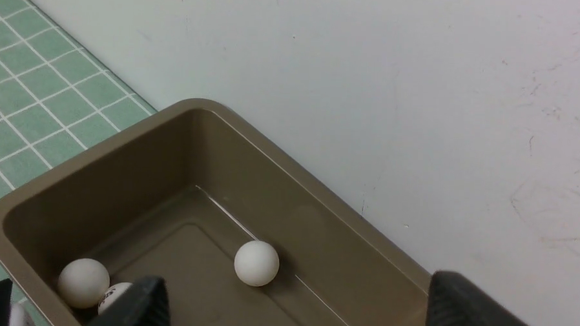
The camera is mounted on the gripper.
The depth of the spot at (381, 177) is 45.6 cm.
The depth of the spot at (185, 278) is 52.2 cm.
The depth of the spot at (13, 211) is 43.5 cm.
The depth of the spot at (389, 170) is 44.5 cm.
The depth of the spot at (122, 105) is 65.3 cm.
